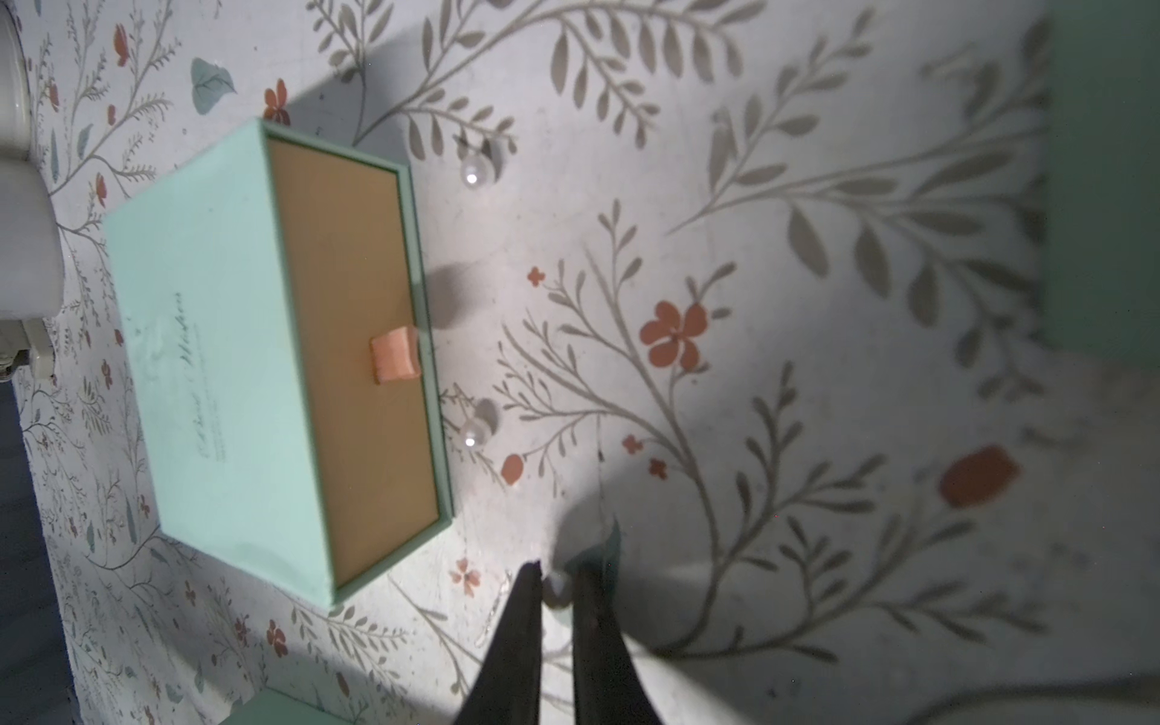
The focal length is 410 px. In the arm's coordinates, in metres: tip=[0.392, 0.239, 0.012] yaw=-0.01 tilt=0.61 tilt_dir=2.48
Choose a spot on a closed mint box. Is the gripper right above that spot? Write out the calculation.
Closed mint box: pixel (207, 351)
Spot straight below the gripper: (570, 581)
Offset right in the picture ~ -0.078 m
Offset up in the picture ~ 0.050 m
Picture right, in the arm's axes = (cos(yaw), sin(yaw)) = (cos(-0.01), sin(-0.01)) = (1.000, -0.010)
Picture up, in the arm's axes = (-sin(yaw), cos(yaw)) = (0.010, 1.000)
Move = offset right * picture right + offset up * picture up = -0.078 * (1.000, -0.010) + 0.050 * (0.010, 1.000) = (-0.077, 0.051) m
Goal = tip + move = (0.392, 0.239) + (-0.077, 0.051) = (0.315, 0.290) m
Length of the move = sqrt((-0.077)**2 + 0.051**2) = 0.092 m
Lined up (within 0.02 m)? 0.092 >= 0.02, so no
